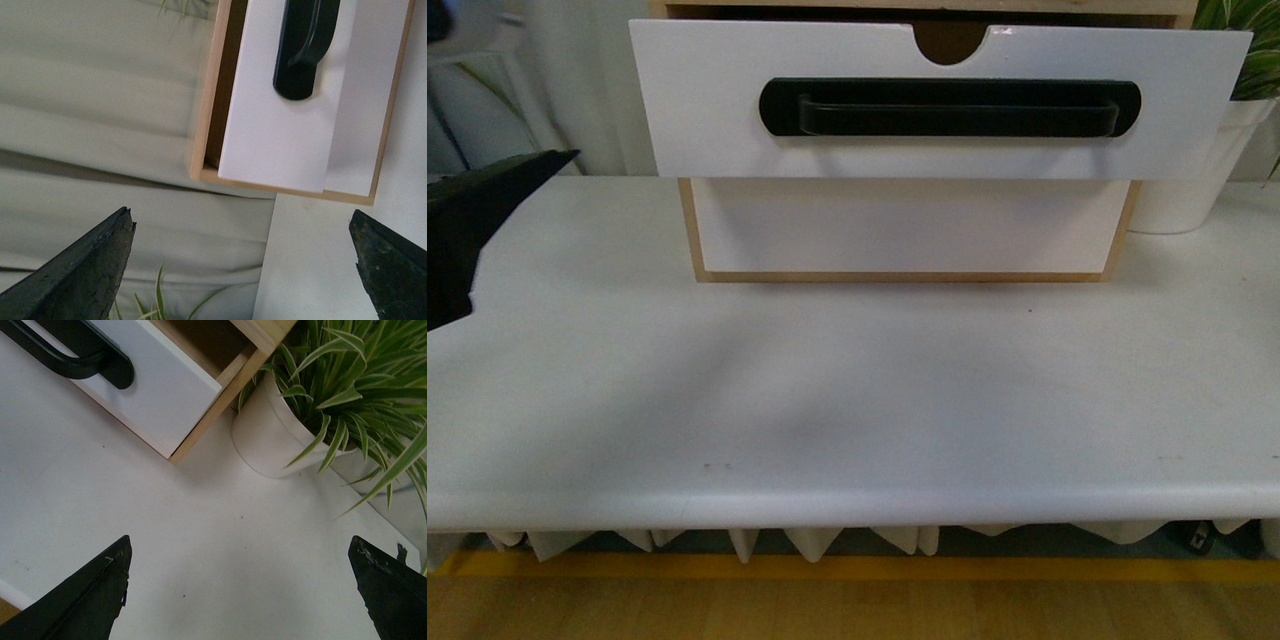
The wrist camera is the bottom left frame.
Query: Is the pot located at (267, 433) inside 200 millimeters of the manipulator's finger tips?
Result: No
